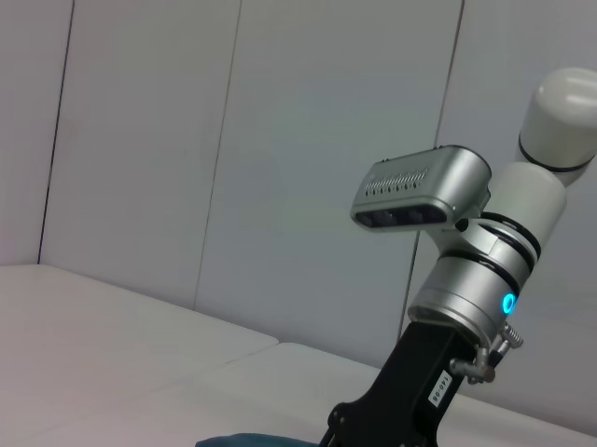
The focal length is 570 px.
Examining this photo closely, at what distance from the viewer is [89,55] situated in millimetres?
1148

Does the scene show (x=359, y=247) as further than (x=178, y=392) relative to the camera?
Yes

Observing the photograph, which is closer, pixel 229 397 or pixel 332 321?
pixel 229 397

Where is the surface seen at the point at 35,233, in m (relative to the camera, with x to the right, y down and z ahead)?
(-0.527, 0.013, 1.180)

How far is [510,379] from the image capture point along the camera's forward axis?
802mm

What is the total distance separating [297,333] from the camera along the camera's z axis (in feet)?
3.13

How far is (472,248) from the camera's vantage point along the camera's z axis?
417mm

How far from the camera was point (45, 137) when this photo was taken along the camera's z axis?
3.780ft

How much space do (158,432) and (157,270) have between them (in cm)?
56.1

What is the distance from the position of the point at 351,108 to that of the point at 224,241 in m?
0.33

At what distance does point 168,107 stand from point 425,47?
48.3 centimetres

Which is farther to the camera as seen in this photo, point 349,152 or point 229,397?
point 349,152

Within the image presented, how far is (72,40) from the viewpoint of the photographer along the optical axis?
45.96 inches

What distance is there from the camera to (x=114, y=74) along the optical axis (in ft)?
3.68

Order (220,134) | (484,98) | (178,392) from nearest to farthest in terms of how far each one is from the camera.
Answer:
(178,392) → (484,98) → (220,134)

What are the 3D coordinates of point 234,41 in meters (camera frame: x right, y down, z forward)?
(-0.101, -0.327, 1.005)

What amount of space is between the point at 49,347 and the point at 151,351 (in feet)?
0.42

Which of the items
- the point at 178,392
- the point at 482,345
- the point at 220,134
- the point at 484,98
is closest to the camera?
the point at 482,345

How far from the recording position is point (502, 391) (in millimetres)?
807

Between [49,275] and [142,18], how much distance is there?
20.89 inches

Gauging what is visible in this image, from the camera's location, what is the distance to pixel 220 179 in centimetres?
102.2

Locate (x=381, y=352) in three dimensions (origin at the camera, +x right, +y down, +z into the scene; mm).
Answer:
(139, 197, 889)

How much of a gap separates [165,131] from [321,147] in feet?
1.06
